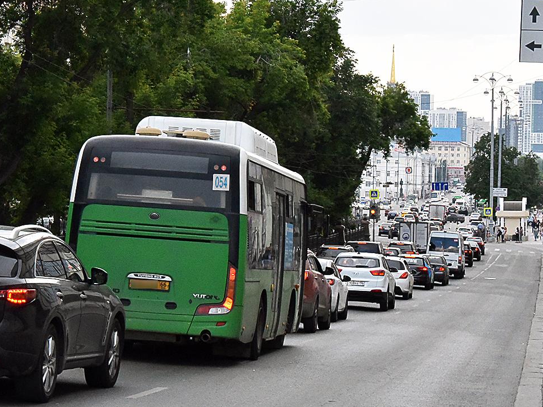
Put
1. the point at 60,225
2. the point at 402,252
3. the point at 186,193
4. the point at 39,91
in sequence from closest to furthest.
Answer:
the point at 186,193 < the point at 39,91 < the point at 60,225 < the point at 402,252

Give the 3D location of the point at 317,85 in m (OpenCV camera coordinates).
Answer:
(2.44, -6.19, 63.95)

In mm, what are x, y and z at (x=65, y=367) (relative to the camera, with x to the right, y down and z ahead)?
(-2035, 1620, 11992)

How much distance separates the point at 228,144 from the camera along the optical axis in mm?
16728

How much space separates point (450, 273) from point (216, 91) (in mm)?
19856

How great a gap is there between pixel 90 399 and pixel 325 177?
2391 inches

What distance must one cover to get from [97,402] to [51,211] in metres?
37.2

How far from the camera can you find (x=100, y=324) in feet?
42.8

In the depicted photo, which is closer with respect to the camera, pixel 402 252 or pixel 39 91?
pixel 39 91

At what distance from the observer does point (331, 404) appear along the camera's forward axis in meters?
13.0

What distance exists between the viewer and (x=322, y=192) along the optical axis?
7079 centimetres

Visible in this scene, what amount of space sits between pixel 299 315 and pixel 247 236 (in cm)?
625

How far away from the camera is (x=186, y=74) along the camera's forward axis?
172 ft

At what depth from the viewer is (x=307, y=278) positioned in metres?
25.9

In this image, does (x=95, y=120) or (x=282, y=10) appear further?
(x=282, y=10)

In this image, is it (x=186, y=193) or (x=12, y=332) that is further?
(x=186, y=193)

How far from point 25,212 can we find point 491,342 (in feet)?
88.9

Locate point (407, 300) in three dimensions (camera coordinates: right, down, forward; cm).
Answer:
(496, 353, 4453)

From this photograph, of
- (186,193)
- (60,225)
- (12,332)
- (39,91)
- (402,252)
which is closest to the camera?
(12,332)

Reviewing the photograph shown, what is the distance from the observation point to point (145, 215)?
16.3m

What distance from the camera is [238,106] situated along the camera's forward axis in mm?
59149

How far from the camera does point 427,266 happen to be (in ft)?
176

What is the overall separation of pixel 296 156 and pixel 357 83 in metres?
7.97
